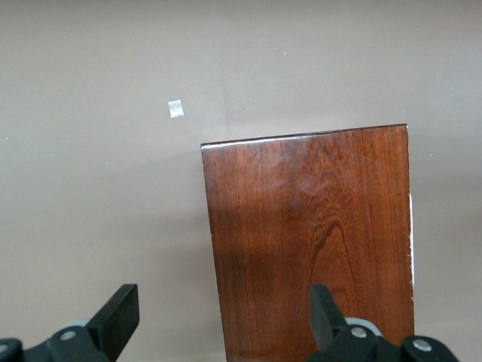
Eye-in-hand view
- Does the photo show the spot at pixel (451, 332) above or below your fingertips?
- below
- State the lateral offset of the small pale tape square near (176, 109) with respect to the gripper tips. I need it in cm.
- left: 11.5cm
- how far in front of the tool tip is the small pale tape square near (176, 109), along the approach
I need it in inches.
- 15.6in
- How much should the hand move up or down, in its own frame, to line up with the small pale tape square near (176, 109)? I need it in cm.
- up: 16.7cm
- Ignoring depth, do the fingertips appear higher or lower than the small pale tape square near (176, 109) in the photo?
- lower
